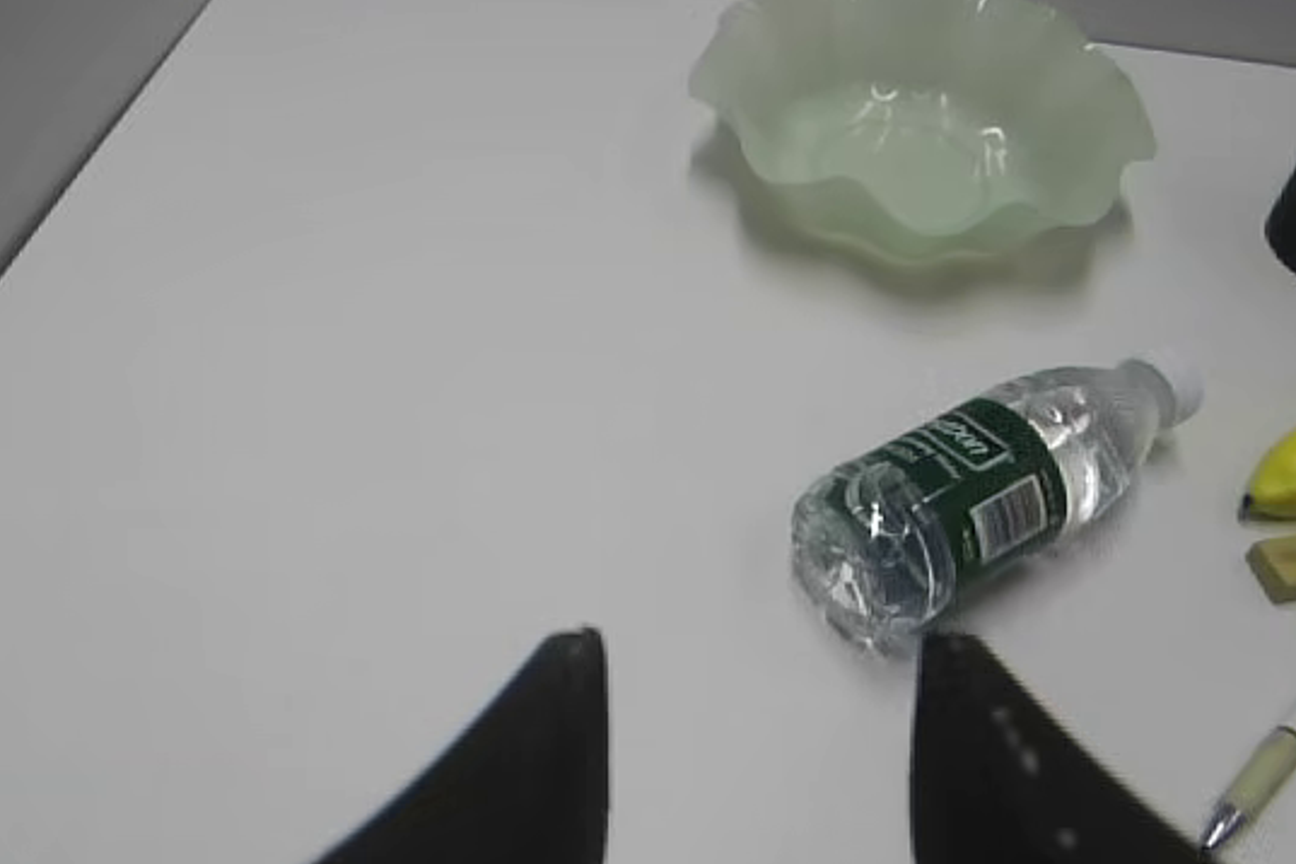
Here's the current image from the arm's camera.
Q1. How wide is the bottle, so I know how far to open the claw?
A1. 5.6 centimeters

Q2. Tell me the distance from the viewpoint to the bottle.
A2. 39.3 centimeters

